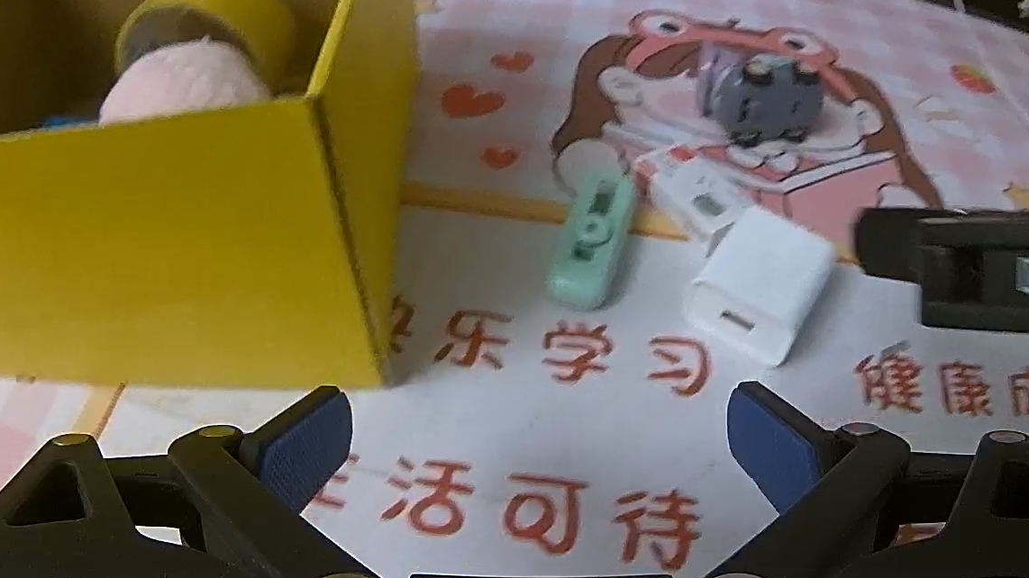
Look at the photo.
toward the white charger block at pixel (759, 286), the camera-relative depth direction for the yellow cardboard box at pixel (119, 232): farther
Vertical direction in the photo, the mint green case at pixel (592, 241) to the grey toy car: up.
to get centred horizontally in the frame, the yellow tape roll needs to go right.
The white charger block at pixel (759, 286) is the target; the vertical direction the small white labelled box at pixel (700, 196) needs to travel in the image is down.
The yellow cardboard box at pixel (119, 232), compared to the mint green case at pixel (592, 241), appears on the left side in the image.
If the robot picked up the grey toy car, it would carry it to the yellow tape roll by moving it to the left in the frame.
In the frame, the yellow cardboard box at pixel (119, 232) relative to the small white labelled box at pixel (700, 196) is on the left.
